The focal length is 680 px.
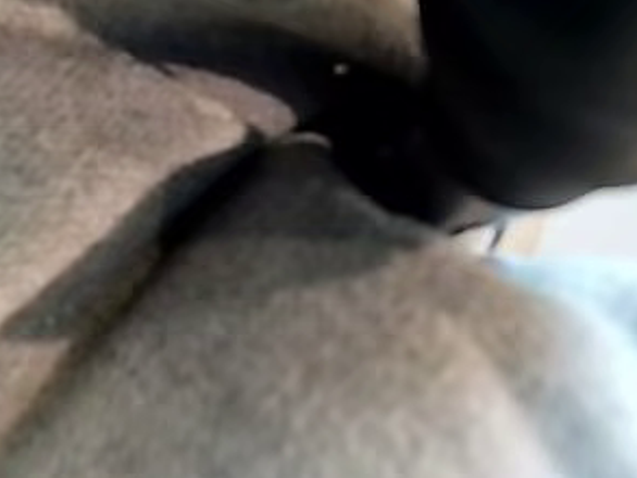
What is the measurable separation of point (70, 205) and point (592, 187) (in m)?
0.054

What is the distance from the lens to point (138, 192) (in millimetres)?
71

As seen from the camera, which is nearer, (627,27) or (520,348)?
(627,27)

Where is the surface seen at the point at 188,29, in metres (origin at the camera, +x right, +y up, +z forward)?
(-0.014, 0.023, 0.074)

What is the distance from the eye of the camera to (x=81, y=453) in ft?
0.233

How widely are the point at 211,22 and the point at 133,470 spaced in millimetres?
47

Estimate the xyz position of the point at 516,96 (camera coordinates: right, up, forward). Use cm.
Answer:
(2.0, 1.4, 6.6)

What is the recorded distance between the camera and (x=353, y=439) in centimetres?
6.9

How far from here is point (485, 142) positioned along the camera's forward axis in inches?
2.83

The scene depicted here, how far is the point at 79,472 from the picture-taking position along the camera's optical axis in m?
0.070

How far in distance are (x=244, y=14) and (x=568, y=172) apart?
4.0 cm

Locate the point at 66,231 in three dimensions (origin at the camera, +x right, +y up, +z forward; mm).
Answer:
(-24, 1, 69)

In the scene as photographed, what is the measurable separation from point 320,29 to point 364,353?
0.039 m

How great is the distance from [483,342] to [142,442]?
0.037 metres

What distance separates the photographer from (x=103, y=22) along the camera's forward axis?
6.9 cm

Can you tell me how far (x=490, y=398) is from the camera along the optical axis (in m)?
0.072

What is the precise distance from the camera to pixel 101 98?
68mm

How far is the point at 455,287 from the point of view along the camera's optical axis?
7.8 cm

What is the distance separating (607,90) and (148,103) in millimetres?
45
